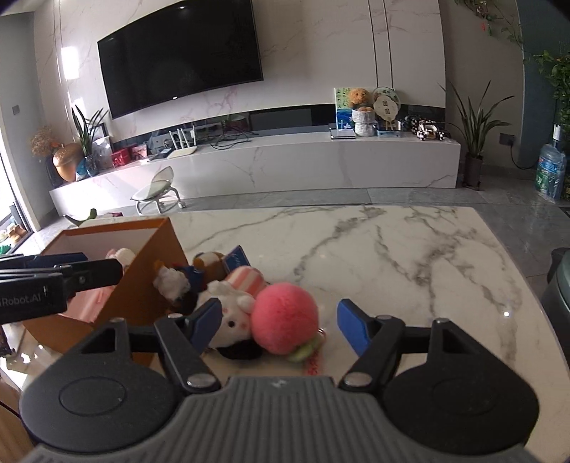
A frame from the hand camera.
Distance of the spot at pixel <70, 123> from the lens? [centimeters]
About 171.6 cm from the camera.
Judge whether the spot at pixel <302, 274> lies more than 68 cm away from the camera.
No.
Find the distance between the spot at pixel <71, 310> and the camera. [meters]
Roughly 0.331 m from the viewpoint.
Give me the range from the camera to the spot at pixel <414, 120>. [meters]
I'd say 1.456 m.
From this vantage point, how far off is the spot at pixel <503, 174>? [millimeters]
I'd estimate 1531 mm.
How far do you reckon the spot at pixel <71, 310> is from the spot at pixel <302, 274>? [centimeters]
The distance is about 39.7 cm.
